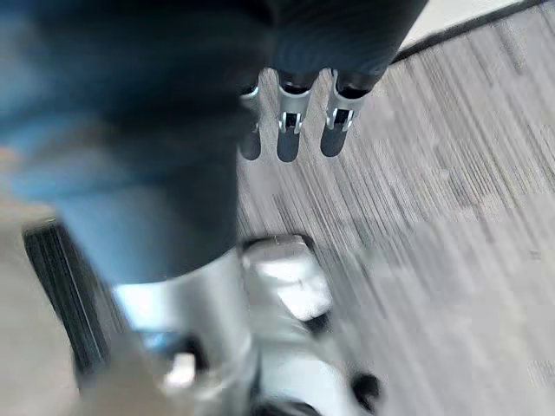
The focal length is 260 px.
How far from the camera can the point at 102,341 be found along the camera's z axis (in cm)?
64.3

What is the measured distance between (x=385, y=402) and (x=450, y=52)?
30.76 inches

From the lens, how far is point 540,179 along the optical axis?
543 millimetres

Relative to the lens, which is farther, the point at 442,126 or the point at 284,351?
the point at 442,126

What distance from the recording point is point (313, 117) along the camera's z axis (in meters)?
0.604

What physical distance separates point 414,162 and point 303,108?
1.755 ft

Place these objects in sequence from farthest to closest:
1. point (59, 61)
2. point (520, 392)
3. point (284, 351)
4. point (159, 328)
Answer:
point (520, 392) > point (284, 351) > point (159, 328) > point (59, 61)

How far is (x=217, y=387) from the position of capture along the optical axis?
133 millimetres

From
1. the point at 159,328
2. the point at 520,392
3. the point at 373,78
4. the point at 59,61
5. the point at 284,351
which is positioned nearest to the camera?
the point at 59,61

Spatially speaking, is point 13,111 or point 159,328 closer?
point 13,111

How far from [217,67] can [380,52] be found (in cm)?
4.3

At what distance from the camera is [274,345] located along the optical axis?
0.761ft

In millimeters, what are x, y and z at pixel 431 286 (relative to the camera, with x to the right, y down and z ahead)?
(346, 147, 563)

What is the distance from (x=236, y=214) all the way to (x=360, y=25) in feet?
0.267

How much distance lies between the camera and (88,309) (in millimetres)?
653

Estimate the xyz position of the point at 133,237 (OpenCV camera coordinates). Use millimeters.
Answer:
(-51, 7, 98)

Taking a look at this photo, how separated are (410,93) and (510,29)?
0.830 feet

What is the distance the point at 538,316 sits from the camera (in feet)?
1.748

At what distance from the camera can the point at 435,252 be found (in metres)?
0.564

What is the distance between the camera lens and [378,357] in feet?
1.874

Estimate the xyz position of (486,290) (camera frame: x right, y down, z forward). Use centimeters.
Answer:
(45.6, 15.3, 54.9)

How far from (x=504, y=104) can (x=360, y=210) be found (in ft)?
1.240

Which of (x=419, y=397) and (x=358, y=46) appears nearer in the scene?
(x=358, y=46)
